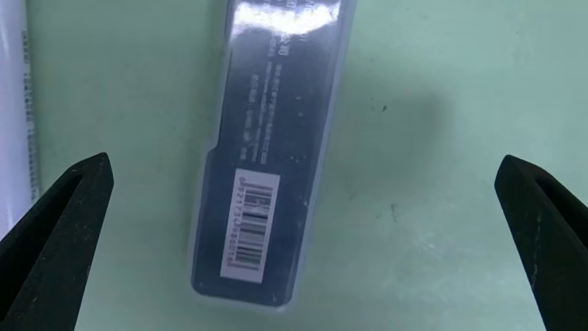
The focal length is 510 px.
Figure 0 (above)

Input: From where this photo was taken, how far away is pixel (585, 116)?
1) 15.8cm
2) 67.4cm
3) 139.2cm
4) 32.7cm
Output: 1)
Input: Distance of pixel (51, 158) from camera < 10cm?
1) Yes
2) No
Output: 2)
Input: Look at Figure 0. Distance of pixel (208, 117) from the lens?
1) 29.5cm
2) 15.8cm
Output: 2)
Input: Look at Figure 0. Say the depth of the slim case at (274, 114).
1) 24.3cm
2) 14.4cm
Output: 2)
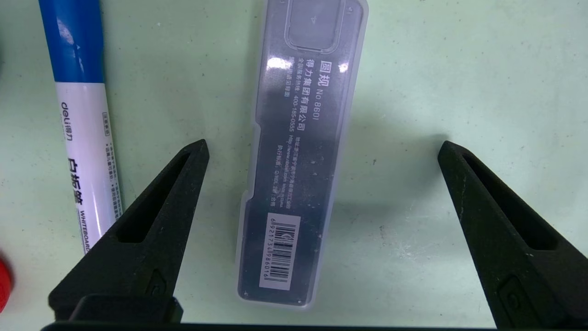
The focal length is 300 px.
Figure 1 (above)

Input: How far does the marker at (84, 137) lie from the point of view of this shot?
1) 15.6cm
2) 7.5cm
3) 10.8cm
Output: 3)
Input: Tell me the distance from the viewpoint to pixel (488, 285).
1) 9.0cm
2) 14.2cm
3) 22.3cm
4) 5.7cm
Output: 1)
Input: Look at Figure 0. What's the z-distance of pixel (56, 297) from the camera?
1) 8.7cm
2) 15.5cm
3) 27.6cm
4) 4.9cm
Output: 1)
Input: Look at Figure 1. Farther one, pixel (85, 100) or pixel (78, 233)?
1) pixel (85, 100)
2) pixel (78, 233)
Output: 2)
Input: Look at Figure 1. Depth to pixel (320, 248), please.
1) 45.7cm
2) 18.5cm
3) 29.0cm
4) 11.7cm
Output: 4)
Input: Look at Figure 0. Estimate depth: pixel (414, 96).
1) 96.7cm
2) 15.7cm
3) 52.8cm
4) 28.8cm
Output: 2)
